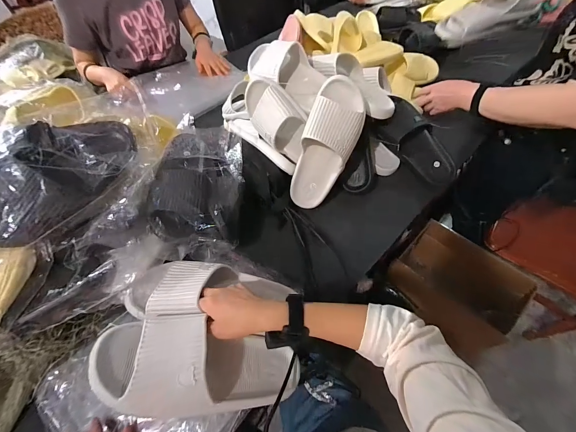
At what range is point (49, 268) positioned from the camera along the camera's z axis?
1.449 feet

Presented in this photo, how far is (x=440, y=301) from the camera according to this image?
1233 mm

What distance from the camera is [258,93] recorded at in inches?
23.86

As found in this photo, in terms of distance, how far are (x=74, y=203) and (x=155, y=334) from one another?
0.273 metres

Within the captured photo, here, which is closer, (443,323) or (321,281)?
(321,281)

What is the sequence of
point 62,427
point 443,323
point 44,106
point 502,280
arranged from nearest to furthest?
point 62,427
point 44,106
point 502,280
point 443,323

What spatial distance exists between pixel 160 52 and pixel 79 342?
101.9 cm

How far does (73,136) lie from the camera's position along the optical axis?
17.77 inches

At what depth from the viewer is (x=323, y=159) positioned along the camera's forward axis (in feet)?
1.934

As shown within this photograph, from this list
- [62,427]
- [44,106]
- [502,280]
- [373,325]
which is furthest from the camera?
[502,280]

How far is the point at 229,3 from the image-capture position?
1.312 meters

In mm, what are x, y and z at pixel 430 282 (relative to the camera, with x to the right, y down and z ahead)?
(663, 311, 1255)

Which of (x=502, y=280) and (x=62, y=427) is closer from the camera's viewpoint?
(x=62, y=427)

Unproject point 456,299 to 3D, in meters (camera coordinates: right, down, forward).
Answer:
(0.743, 0.367, 1.191)

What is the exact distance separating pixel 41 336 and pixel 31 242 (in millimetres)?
151

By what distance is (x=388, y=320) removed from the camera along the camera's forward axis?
1.167 feet

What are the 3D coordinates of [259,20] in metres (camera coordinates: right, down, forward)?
(-0.157, -1.072, 1.482)

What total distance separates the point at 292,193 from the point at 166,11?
3.017 ft

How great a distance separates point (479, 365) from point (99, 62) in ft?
6.350

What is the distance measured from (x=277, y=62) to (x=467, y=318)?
49.70 inches

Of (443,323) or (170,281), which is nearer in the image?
(170,281)

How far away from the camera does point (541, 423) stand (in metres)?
1.006

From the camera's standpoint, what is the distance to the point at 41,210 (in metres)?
0.408
